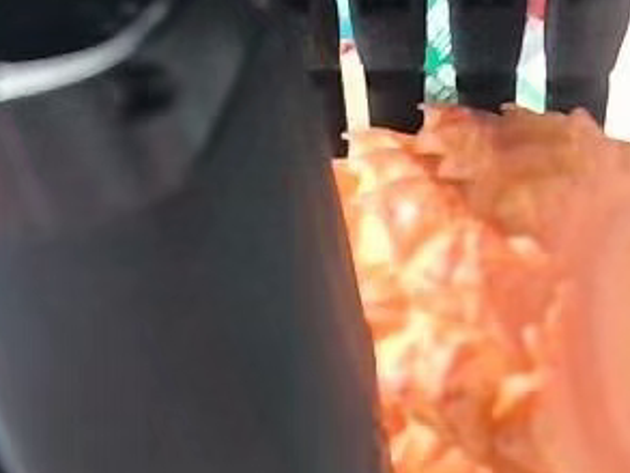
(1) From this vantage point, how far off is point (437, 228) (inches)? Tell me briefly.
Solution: From the lens, point (437, 228) is about 4 in away.
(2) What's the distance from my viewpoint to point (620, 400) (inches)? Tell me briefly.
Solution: Relative to the camera, point (620, 400) sits at a depth of 4 in.
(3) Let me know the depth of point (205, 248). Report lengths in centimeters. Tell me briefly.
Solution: Relative to the camera, point (205, 248) sits at a depth of 5 cm.
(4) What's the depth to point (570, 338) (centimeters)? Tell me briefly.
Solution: From where the picture was taken, point (570, 338) is about 9 cm away.
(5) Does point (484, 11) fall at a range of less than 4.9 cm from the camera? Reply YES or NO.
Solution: NO
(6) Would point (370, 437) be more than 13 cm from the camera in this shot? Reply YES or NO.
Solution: NO
